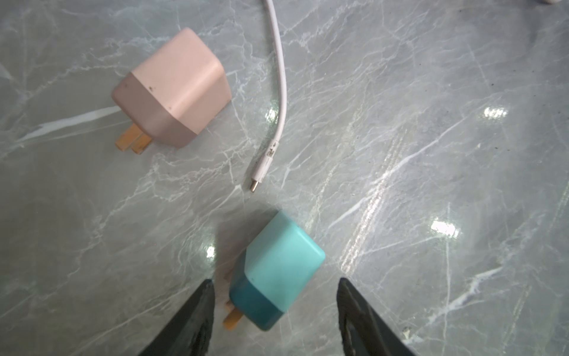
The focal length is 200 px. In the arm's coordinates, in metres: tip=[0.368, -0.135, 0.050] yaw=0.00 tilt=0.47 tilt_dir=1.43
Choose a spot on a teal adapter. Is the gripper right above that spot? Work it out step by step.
Teal adapter: at (277, 271)
Going straight down, the gripper lands at: (278, 287)
Offset right in the image ≈ -0.001 m
Offset up in the image ≈ 0.009 m
Image right, in the arm's axes = (cos(yaw), sin(yaw)) = (cos(0.00), sin(0.00)) = (1.000, 0.000)
Image up, in the arm's axes = (-sin(yaw), cos(yaw)) = (0.000, 1.000)
Move = offset right · image right + offset up · image up = -0.001 · (1.000, 0.000) + 0.009 · (0.000, 1.000) = (-0.001, 0.009) m
New position = tip + move = (0.368, -0.135) + (-0.001, 0.009) = (0.367, -0.126) m
Length of the move = √((-0.001)² + 0.009²) = 0.009 m
Lined up (within 0.02 m)? 0.009 < 0.02, so yes
